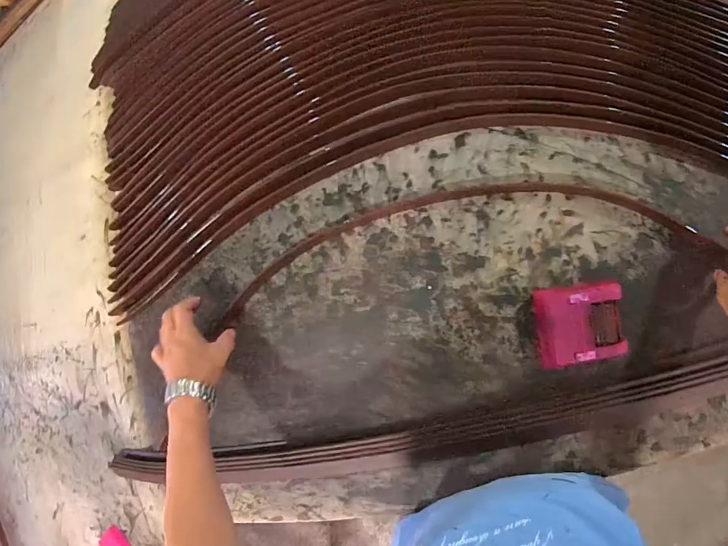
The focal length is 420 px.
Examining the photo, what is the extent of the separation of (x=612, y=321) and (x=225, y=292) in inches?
20.61

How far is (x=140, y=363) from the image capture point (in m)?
0.617

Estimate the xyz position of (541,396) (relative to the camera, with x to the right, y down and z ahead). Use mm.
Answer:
(228, 155, 483)

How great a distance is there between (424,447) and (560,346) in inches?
8.64

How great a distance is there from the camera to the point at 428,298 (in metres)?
0.528

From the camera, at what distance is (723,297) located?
366mm

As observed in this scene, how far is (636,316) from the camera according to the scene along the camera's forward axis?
0.461 meters

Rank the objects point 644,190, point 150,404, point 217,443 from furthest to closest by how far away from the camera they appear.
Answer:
point 150,404 → point 217,443 → point 644,190

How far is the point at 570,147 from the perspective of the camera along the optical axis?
19.33 inches

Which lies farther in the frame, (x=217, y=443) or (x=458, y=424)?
(x=217, y=443)

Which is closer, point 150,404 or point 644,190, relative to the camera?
point 644,190

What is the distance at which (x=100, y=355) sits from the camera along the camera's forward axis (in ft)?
2.102

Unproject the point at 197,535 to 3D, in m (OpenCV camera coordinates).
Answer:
(-0.170, 0.239, 0.316)

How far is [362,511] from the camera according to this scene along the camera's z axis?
517 millimetres

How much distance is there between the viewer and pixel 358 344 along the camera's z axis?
0.536 meters

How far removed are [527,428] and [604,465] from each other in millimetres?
133

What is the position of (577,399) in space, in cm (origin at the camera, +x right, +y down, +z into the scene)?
(27.9, 16.0, 47.3)

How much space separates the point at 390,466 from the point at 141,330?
0.448 metres

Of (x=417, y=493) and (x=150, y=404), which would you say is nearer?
(x=417, y=493)

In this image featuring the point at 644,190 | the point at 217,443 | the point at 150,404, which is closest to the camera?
the point at 644,190

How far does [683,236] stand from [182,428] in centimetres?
68.9

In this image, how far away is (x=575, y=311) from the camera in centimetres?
45.9

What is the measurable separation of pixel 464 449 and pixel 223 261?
1.403 feet
